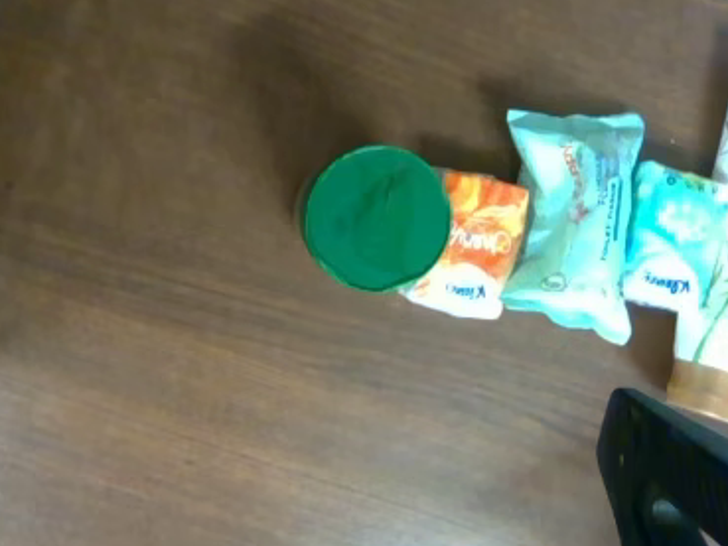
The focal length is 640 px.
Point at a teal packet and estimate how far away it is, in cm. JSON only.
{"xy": [579, 150], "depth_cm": 33.7}
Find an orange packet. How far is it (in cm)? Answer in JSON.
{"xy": [456, 290], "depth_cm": 34.4}
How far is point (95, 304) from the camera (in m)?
0.365
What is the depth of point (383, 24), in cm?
37.0
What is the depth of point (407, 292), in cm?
35.2
